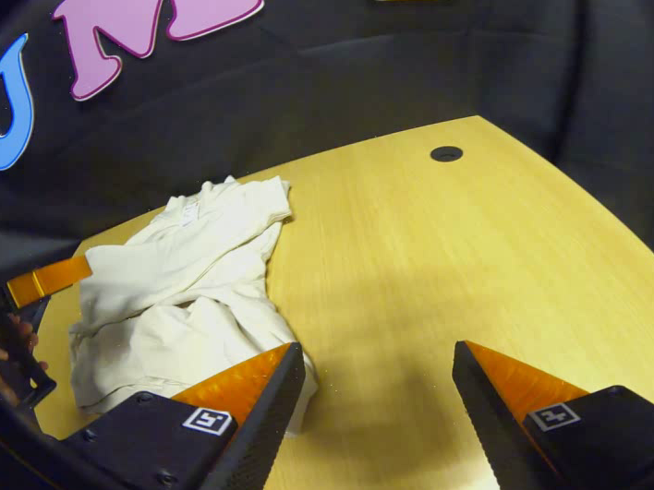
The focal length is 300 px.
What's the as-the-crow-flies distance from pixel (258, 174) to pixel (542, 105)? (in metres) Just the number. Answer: 0.617
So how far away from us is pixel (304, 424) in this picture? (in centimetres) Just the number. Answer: 21.0
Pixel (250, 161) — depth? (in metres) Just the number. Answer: 0.557
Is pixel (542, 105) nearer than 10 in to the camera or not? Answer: No
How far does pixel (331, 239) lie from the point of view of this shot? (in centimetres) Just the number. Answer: 37.5
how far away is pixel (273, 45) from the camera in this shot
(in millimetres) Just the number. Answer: 353
